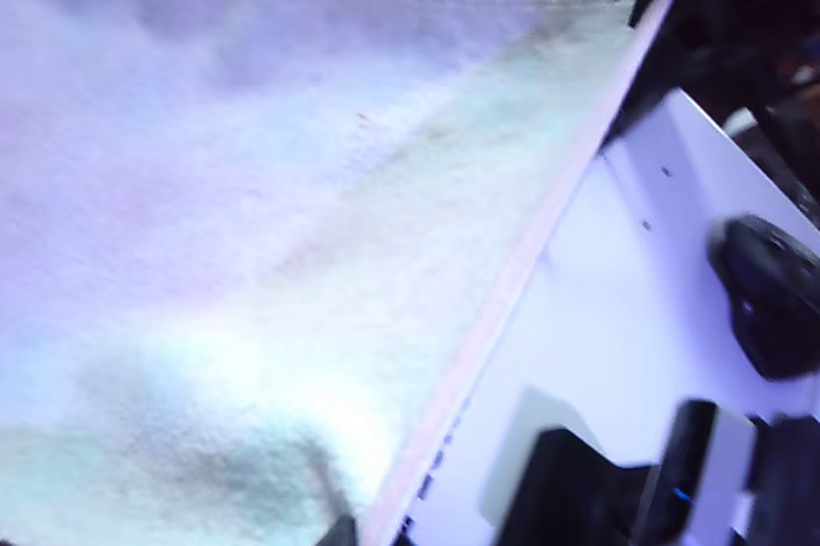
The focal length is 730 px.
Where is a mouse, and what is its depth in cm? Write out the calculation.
Pixel: (780, 292)
Endpoints: (758, 217), (808, 373)
Span in pixels = √((808 - 758)² + (373 - 217)²) = 164 px
True span ≈ 11.4 cm
Distance = focal length × true span / span in pixels = 730 × 11.4 / 164 = 50.7 cm
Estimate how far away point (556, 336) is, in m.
0.425
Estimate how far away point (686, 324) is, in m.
0.480
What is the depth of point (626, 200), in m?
0.479
